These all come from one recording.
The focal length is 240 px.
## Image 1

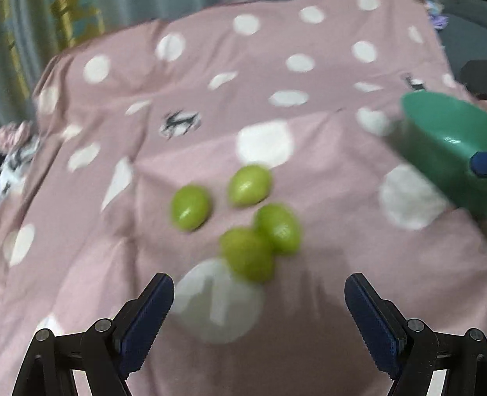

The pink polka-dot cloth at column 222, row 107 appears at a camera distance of 40cm.
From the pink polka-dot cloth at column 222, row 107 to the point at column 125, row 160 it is 21cm.
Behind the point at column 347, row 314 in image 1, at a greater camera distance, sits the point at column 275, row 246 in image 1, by 3cm.
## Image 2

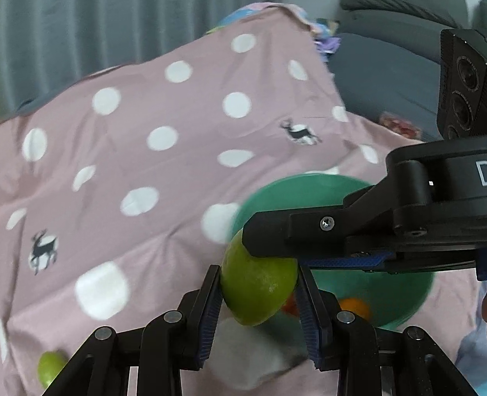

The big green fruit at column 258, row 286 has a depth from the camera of 10cm.
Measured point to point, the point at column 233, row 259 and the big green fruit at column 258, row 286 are 2cm apart.
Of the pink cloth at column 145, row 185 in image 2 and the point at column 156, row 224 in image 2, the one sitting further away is the pink cloth at column 145, row 185 in image 2.
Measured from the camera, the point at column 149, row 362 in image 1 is 12cm away.
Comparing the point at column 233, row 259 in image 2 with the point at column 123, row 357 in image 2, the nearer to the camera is the point at column 123, row 357 in image 2.
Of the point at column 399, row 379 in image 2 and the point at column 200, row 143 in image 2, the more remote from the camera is the point at column 200, row 143 in image 2.
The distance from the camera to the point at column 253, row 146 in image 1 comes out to 28cm.
